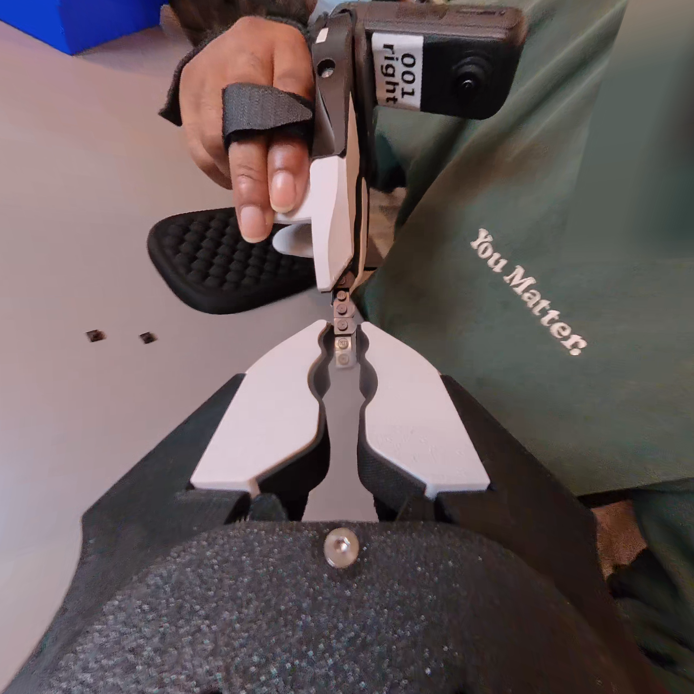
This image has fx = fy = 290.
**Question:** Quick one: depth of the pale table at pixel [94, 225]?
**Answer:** The camera sees the pale table at pixel [94, 225] at a depth of 28.0 cm.

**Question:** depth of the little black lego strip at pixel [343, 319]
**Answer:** From the lens, the little black lego strip at pixel [343, 319] is about 13.9 cm away.

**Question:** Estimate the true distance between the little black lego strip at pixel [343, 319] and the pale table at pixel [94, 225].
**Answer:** From the little black lego strip at pixel [343, 319] to the pale table at pixel [94, 225] it is 29.9 cm.

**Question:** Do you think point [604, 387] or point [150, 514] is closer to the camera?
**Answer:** Comparing how far point [604, 387] and point [150, 514] are from the camera, the nearer is point [150, 514].

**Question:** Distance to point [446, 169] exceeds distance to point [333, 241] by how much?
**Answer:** Subtracting the depth of point [333, 241] from that of point [446, 169] gives 16.5 cm.

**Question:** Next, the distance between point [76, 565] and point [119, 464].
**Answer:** In the real scene, point [76, 565] and point [119, 464] are separated by 5.6 cm, point to point.

